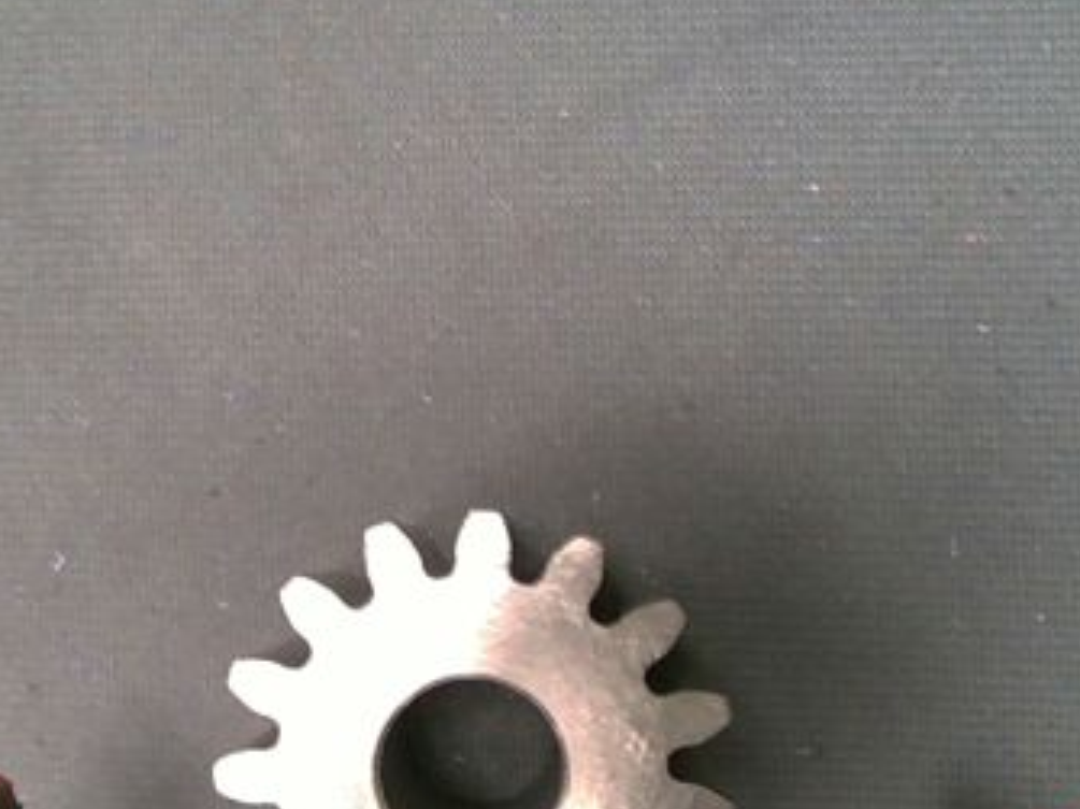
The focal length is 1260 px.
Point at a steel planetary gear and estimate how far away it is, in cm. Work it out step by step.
Location: (472, 623)
Edge pixels: (214, 770), (668, 770)
Apparent span = 668 - 214 = 454 px
Physical span ≈ 3.7 cm
Distance = focal length × physical span / apparent span = 1260 × 3.7 / 454 = 10.3 cm
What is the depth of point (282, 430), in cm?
12.6
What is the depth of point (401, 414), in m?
0.12
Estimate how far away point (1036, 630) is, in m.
0.12
